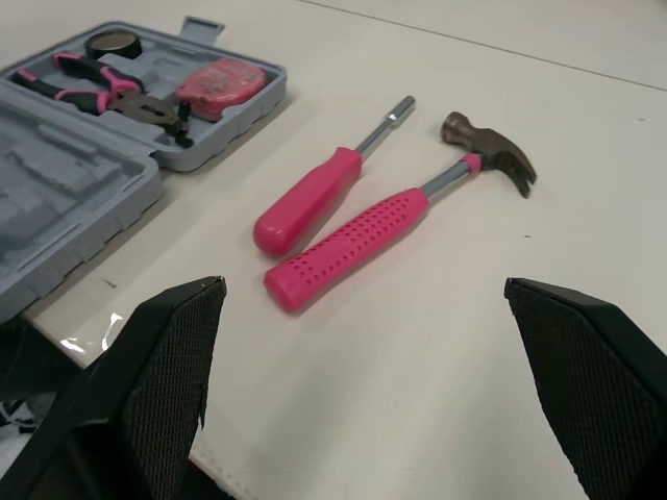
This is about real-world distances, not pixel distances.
est. distance the point at column 178, row 106 to the point at column 11, row 86: 12 centimeters
the point at column 11, row 86 depth: 29 centimeters
depth offset the point at column 178, row 106 relative to the point at column 129, row 271: 9 centimeters
depth diff the point at column 138, row 290 - the point at column 172, row 326: 12 centimeters
the point at column 473, row 190 distance from viewpoint: 23 centimeters
measured depth of the point at column 396, row 234: 21 centimeters
